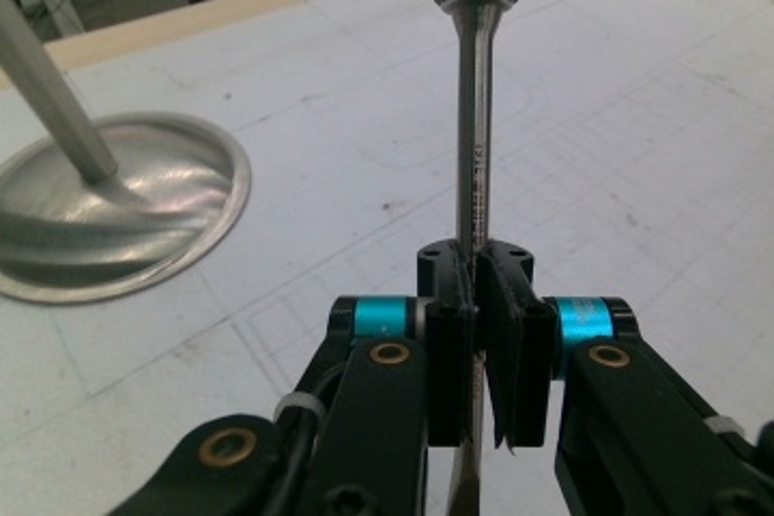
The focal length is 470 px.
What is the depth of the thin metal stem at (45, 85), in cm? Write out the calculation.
Physical size ≈ 1.8 cm
Edge pixels: (26, 100), (59, 75)
Apparent size = √((59 - 26)² + (100 - 75)²) = 41 px
Distance = focal length × physical size / apparent size = 470 × 1.8 / 41 = 20.6 cm
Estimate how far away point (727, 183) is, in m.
0.305
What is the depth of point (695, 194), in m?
0.297
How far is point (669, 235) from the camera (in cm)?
27.4
